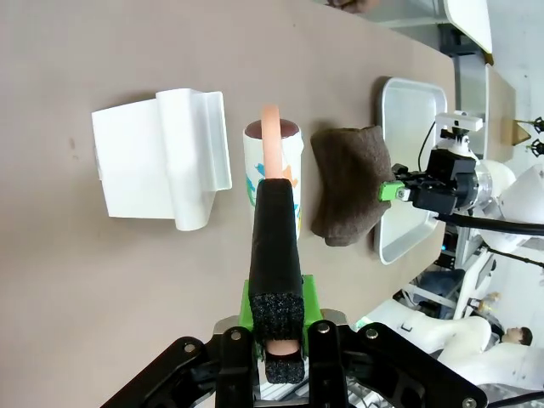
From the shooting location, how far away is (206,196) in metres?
0.260

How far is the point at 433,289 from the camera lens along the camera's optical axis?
212.2 cm

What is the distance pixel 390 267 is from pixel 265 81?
0.501 metres

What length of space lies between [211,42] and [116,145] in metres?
0.153

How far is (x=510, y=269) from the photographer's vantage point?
2.842 m

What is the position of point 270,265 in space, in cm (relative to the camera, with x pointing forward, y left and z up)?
(11.7, 0.3, -1.7)

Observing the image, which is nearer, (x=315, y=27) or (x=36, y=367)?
(x=36, y=367)

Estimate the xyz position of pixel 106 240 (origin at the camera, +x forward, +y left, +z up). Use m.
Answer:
(0.272, 0.170, -0.020)

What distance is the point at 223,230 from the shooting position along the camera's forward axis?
36.0 cm

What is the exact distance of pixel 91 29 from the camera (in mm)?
207

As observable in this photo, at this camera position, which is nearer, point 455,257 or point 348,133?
point 348,133

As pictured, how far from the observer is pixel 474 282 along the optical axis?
1.881 m

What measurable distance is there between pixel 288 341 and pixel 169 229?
0.237 metres

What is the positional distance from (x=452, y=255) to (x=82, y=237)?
6.798 ft

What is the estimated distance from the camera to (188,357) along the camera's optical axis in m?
0.094

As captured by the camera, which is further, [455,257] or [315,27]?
[455,257]

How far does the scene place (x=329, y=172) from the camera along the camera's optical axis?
41.1 centimetres
